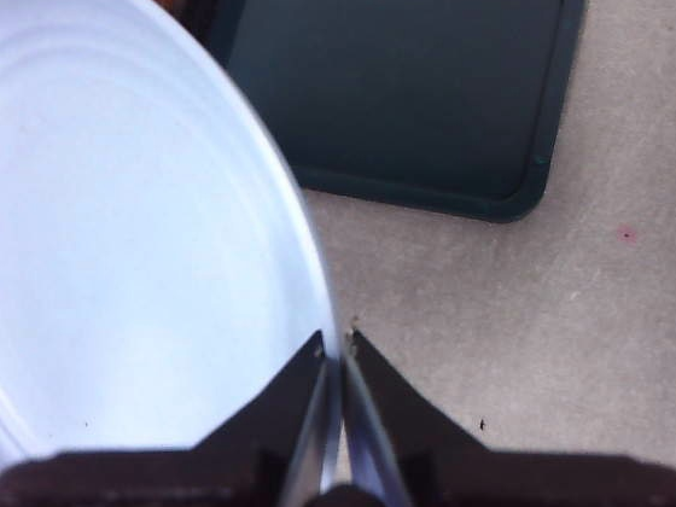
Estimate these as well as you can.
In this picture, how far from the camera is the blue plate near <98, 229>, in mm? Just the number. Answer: 174
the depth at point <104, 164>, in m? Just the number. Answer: 0.165
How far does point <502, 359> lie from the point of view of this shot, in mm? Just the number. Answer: 314
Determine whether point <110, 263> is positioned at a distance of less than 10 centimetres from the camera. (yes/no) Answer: No
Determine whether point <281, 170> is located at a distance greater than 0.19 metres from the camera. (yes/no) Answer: No
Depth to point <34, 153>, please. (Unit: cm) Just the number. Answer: 17.2
